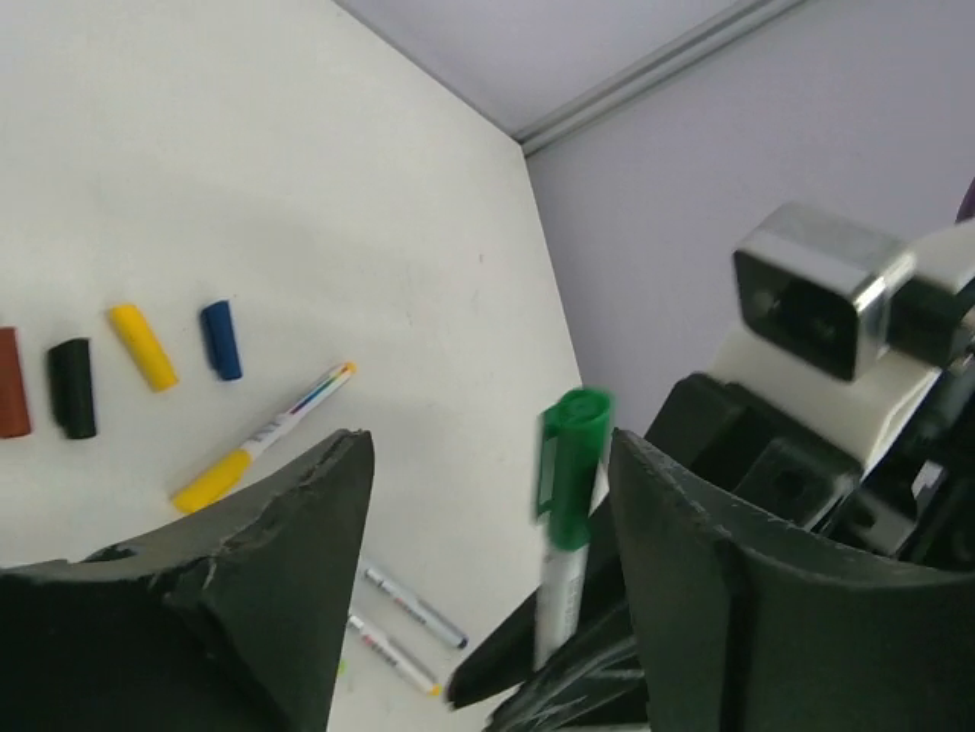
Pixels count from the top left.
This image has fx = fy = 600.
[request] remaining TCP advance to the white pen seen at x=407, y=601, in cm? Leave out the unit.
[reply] 4.1
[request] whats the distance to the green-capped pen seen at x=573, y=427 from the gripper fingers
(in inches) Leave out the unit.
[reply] 1.3
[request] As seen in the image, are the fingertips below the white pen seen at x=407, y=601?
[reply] no
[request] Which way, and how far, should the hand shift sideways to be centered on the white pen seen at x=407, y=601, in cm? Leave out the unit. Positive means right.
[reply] -4.9
